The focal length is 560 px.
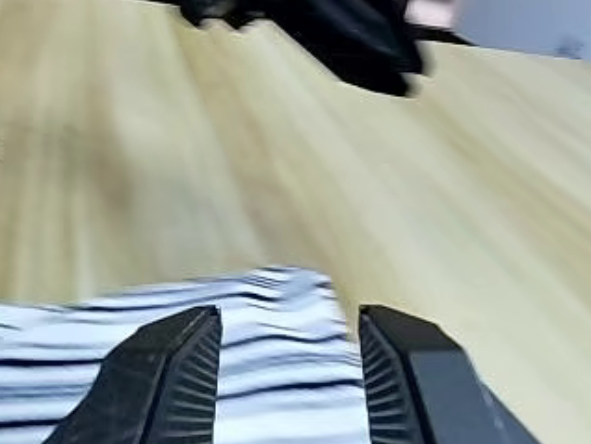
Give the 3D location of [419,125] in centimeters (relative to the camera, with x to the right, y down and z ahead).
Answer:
(9.4, -7.2, 43.9)

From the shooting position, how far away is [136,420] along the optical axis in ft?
0.208

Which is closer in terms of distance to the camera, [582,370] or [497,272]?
[582,370]

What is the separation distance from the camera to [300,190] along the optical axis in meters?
0.318

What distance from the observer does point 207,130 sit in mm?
361

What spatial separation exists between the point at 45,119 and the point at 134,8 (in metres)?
0.263

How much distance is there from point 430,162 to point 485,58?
0.340m

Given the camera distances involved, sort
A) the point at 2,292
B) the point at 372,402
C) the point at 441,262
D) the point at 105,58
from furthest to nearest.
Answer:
the point at 105,58, the point at 441,262, the point at 2,292, the point at 372,402

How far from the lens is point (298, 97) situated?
1.445ft

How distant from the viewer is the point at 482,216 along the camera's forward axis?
33.0cm

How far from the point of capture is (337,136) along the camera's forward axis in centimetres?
39.1

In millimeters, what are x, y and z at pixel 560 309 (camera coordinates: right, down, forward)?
(124, 41, 262)

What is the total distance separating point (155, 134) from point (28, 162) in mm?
77

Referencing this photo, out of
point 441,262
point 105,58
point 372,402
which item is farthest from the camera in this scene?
point 105,58

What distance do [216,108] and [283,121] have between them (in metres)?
0.046

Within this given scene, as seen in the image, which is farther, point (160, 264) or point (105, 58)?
point (105, 58)

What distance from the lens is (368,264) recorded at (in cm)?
26.6

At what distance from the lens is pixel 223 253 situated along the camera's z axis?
0.252 m

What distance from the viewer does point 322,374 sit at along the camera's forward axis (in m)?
0.190

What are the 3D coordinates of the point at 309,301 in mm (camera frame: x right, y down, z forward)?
(6, 33, 228)

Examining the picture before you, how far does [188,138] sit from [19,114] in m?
0.094

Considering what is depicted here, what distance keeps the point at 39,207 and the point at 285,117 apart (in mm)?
193
